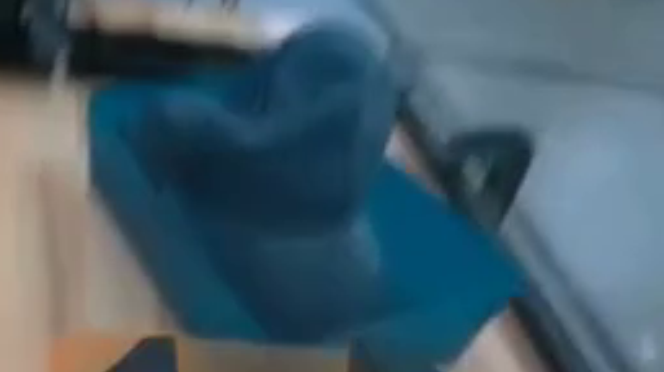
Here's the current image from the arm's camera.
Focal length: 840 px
[INFO] range to the blue bin at (409, 264): 58 centimetres
[INFO] depth difference (the spot at (546, 195) farther than the spot at (282, 156)): 210 centimetres
[INFO] lens-to-spot at (347, 293) distance: 48 centimetres
[INFO] viewer distance to the spot at (65, 218): 54 centimetres
[INFO] the spot at (153, 187) distance from lens: 48 centimetres
[INFO] depth at the spot at (228, 164): 45 centimetres
[INFO] the spot at (474, 9) depth estimate: 364 centimetres
